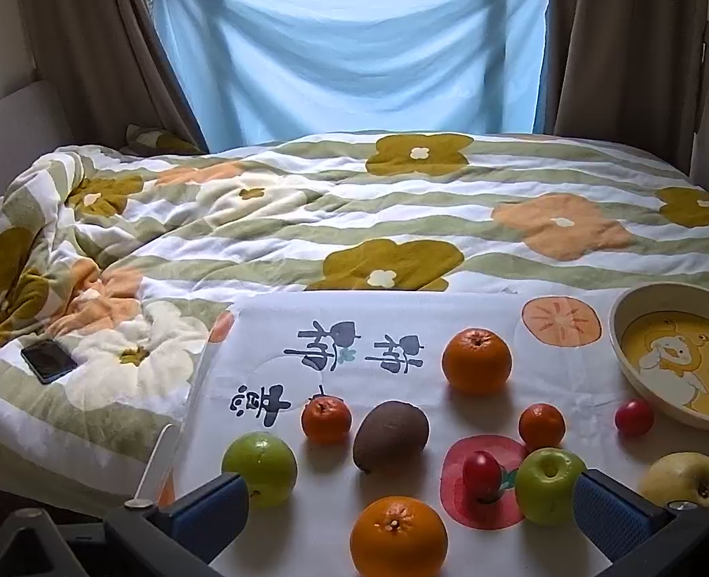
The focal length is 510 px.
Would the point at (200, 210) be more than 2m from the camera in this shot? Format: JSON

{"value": false}

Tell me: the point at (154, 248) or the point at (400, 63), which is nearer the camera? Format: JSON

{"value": "point at (154, 248)"}

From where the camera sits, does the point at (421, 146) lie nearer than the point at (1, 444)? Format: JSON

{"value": false}

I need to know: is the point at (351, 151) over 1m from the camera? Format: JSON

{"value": true}

